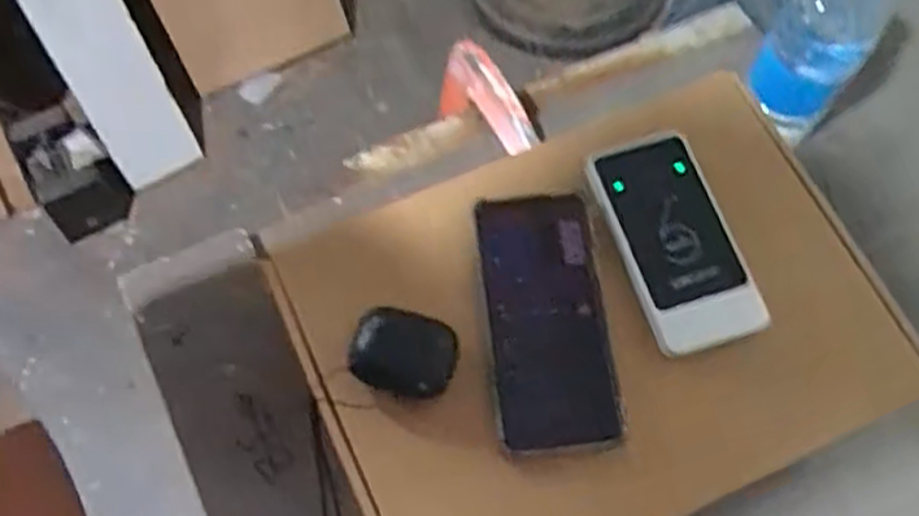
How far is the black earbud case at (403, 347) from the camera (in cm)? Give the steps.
Edges: (352, 336), (454, 370)
True size: about 6.6 cm
Size in the image = sqrt((454 - 352)^2 + (370 - 336)^2) = 108 px
Focal length: about 890 px
Distance from the camera = focal length * true size / size in the image = 890 * 6.6 / 108 = 54.4 cm
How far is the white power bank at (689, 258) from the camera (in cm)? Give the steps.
Edges: (632, 141), (721, 344)
True size: about 14.2 cm
Size in the image = sqrt((721 - 632)^2 + (344 - 141)^2) = 222 px
Distance from the camera = focal length * true size / size in the image = 890 * 14.2 / 222 = 56.9 cm
